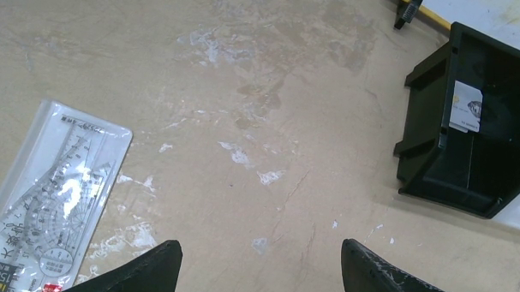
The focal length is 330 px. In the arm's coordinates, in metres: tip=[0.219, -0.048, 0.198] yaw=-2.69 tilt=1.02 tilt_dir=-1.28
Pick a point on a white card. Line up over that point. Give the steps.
White card: pixel (465, 116)
Spot straight below the gripper: (221, 247)
Gap right in the picture ≈ 0.295 m
Gap up in the picture ≈ 0.160 m
Picture right, in the arm's axes = (cos(yaw), sin(yaw)) = (cos(-2.69), sin(-2.69)) = (-0.900, -0.436)
Picture up, in the arm's axes = (-sin(yaw), cos(yaw)) = (0.436, -0.900)
Move = gap right × picture right + gap up × picture up = 0.295 × (-0.900, -0.436) + 0.160 × (0.436, -0.900) = (-0.196, -0.273) m
New position = tip + move = (0.219, -0.048) + (-0.196, -0.273) = (0.023, -0.321) m
Distance to move = √((-0.196)² + (-0.273)²) = 0.336 m
Lined up before the move (within 0.02 m)? 0.336 ≥ 0.02, so no
